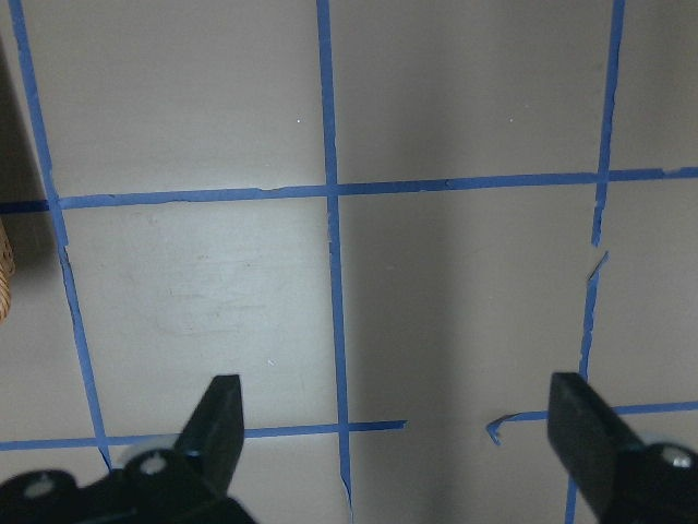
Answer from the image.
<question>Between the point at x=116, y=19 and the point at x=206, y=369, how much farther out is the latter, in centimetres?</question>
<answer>Roughly 8.7 cm</answer>
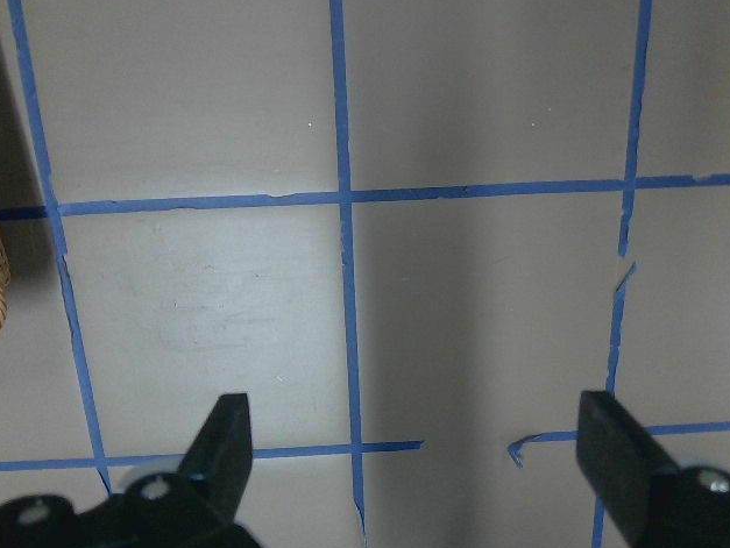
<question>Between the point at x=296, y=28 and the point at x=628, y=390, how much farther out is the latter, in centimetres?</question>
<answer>Roughly 9.1 cm</answer>
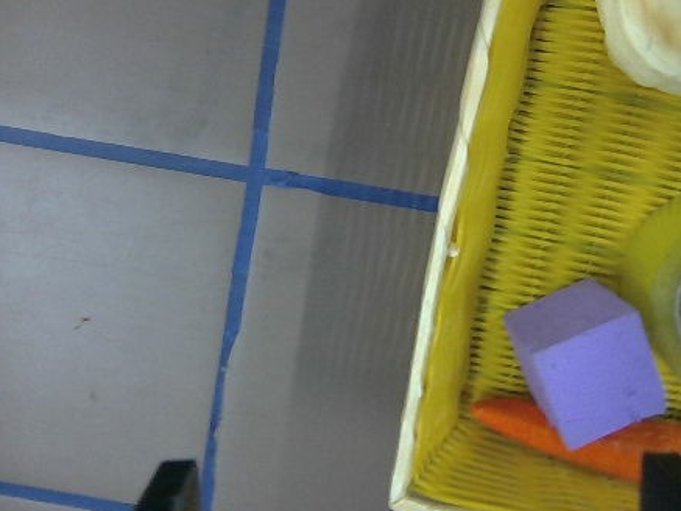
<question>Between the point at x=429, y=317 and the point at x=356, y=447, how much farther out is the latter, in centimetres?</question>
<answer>Roughly 10.3 cm</answer>
